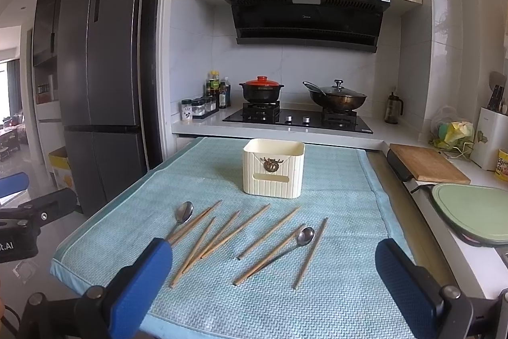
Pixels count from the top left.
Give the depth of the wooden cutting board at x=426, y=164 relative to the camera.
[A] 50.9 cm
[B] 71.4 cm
[B]
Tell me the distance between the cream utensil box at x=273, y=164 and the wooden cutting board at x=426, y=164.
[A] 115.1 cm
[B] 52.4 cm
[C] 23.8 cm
[B]
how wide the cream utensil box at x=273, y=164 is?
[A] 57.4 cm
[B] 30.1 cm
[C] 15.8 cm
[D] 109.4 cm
[C]
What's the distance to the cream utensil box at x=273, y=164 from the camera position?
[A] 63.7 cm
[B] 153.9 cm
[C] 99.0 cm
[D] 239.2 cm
[A]
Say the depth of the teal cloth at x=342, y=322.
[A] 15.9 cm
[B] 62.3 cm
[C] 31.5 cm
[C]
